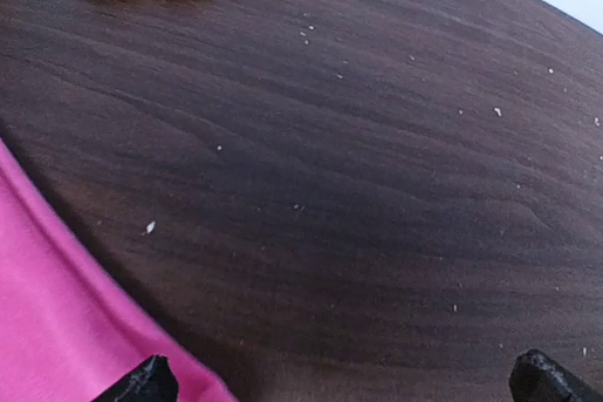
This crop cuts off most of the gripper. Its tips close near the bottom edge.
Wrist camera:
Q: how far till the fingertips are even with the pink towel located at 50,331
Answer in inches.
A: 1.1 in from the fingertips.
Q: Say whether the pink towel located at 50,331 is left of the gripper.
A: Yes
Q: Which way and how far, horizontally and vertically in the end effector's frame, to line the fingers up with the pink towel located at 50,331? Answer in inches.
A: Move 5.0 in to the left and 1.2 in down.
